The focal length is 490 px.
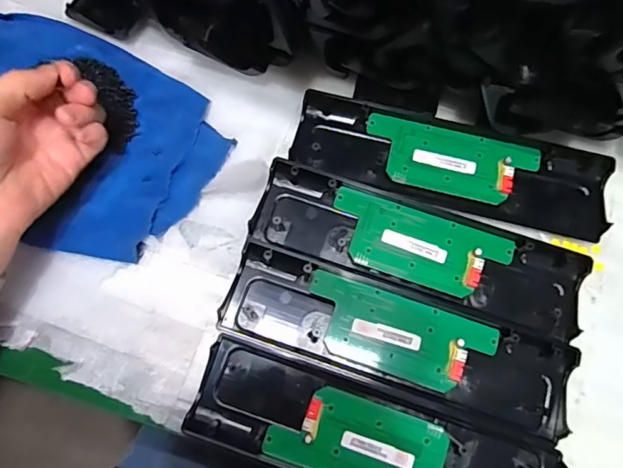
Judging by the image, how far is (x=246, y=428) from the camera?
1.114 feet

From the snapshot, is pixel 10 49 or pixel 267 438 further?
pixel 10 49

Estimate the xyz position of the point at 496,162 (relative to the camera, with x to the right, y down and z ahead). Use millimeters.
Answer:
(146, -56, 388)

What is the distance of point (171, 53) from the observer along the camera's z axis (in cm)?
42.5

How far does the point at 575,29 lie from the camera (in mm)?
302

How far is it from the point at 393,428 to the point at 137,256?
22.0cm

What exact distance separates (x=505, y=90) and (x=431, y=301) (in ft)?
0.518

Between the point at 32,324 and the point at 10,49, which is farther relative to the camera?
the point at 10,49

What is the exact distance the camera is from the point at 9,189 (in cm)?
30.0

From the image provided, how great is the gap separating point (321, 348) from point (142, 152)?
20.7cm

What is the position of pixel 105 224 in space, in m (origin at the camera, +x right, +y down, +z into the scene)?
(-0.154, -0.007, 0.369)

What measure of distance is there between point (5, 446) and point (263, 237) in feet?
3.251

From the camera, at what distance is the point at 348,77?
422 millimetres

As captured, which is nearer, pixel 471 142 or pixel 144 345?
pixel 144 345

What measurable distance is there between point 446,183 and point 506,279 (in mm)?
86

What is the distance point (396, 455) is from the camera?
32.9 centimetres

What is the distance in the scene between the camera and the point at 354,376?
1.141 feet

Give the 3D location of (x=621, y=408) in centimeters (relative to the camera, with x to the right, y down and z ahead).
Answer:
(22.0, 12.4, 35.1)

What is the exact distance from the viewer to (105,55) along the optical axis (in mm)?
415

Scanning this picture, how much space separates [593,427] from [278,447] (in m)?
0.220

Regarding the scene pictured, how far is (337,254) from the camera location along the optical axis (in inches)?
14.82
